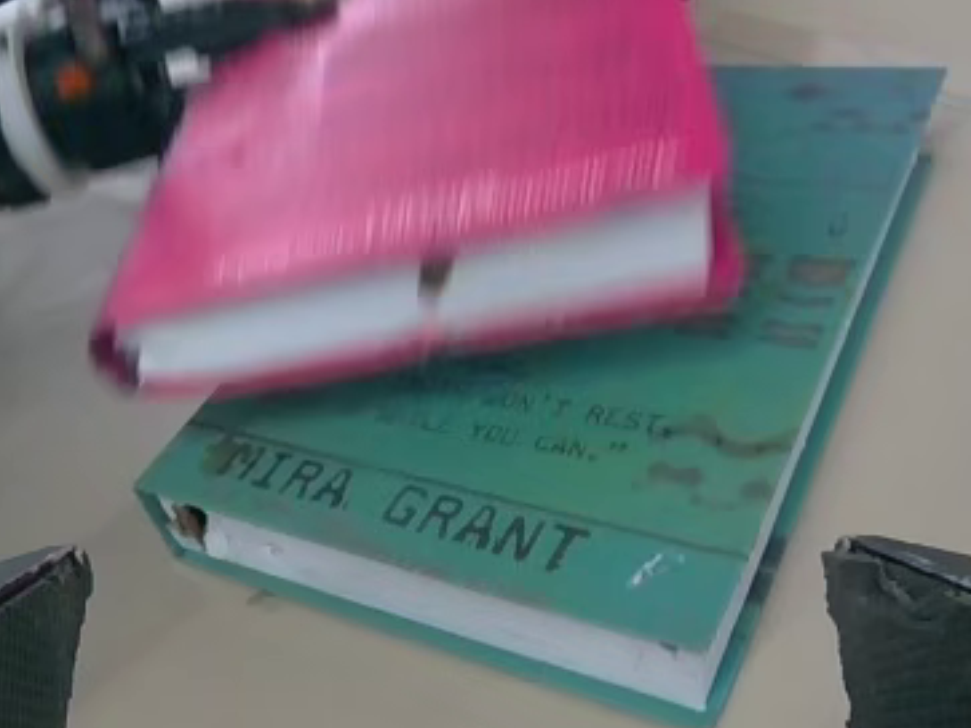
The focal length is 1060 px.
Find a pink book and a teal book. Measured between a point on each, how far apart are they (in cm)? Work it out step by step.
Pink book: at (472, 161), depth ~ 26.5 cm
Teal book: at (568, 515), depth ~ 25.1 cm
Gap across the image ~ 9.1 cm
Depth gap = 26.5 - 25.1 = 1.4 cm
Straight-line distance = sqrt(gap across the image**2 + depth gap**2) = sqrt(9.1**2 + 1.4**2) = 9.2 cm
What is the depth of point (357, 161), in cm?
28.3
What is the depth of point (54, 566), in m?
0.096
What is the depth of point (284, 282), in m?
0.260
